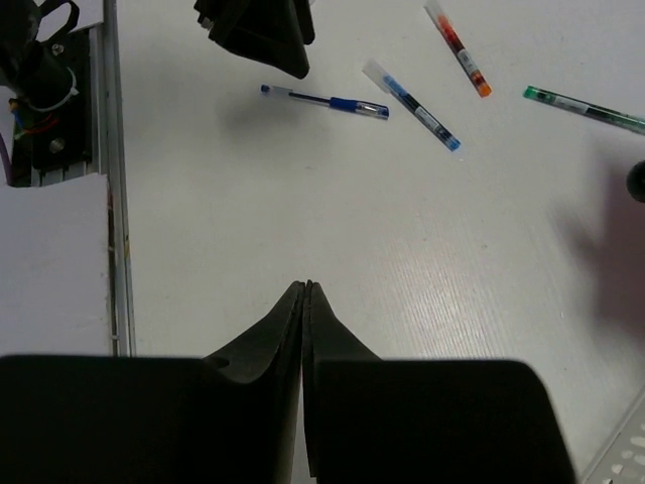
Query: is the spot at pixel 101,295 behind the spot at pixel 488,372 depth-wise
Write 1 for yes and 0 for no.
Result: 1
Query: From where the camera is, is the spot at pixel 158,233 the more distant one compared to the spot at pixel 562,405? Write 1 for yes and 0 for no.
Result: 1
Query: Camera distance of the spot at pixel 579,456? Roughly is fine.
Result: 30 cm.
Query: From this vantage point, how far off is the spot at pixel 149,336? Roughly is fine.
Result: 38 cm.
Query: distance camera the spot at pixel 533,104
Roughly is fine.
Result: 39 cm.
